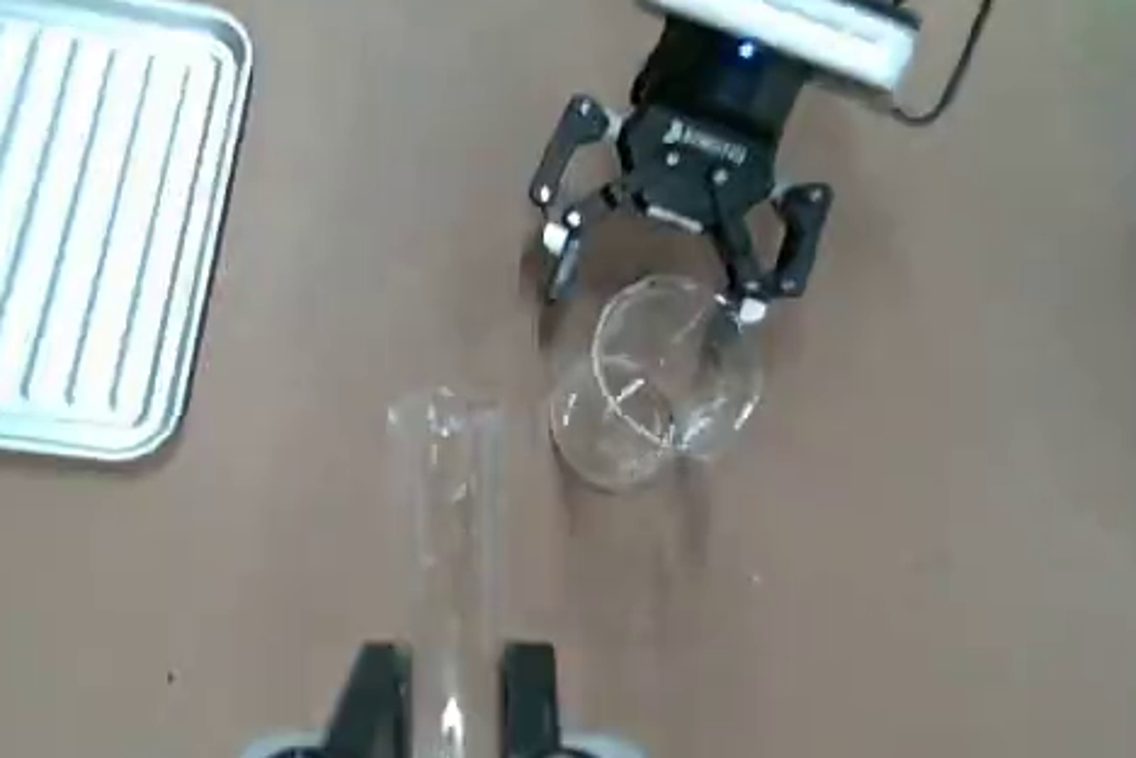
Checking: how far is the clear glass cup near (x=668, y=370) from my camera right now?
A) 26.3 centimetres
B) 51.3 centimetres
B
